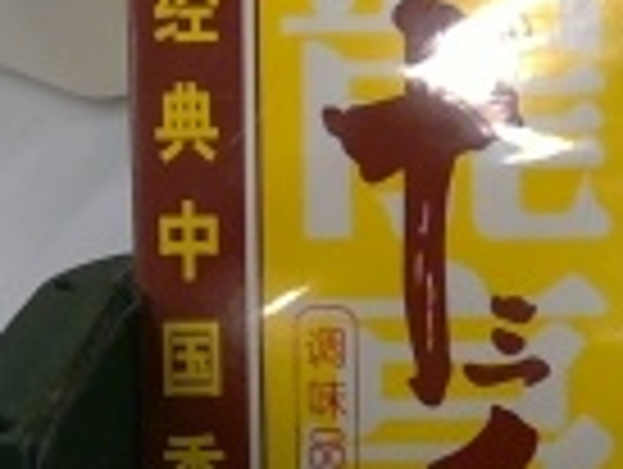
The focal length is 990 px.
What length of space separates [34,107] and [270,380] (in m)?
0.211

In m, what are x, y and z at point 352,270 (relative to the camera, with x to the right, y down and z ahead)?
(0.003, 0.003, 0.082)

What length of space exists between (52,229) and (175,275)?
16.5 cm

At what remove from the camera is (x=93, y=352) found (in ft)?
0.249

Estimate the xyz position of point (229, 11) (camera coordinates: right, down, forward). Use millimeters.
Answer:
(-7, -19, 84)

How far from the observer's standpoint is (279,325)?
0.272 feet

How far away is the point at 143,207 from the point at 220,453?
0.022 meters

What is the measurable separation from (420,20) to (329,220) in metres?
0.018

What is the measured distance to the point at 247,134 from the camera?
0.084 meters

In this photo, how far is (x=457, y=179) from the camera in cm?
8.2

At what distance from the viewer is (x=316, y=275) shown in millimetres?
83

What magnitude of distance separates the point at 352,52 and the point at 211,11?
12 mm

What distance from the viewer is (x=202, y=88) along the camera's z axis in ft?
0.276

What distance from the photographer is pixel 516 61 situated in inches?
3.21

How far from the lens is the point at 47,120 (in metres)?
0.268

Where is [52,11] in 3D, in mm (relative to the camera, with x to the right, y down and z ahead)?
(-58, -50, 225)

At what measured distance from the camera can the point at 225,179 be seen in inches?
3.29

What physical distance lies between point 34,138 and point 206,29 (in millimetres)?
193
